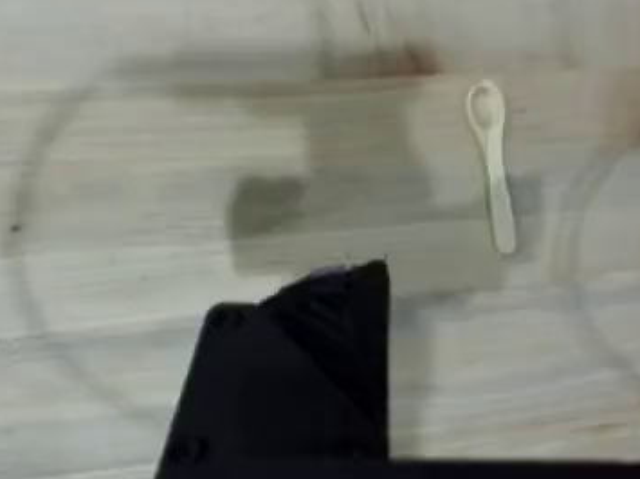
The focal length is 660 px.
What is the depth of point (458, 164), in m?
0.414
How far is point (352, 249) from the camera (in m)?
0.410
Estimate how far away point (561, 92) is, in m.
0.419
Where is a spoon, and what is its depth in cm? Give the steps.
Position in the image: (487, 107)
Endpoints: (483, 81), (496, 246)
Size in pixels = √((496 − 483)² + (246 − 81)²) = 166 px
Physical size ≈ 10.5 cm
Depth = focal length × physical size / size in pixels = 660 × 10.5 / 166 = 41.7 cm
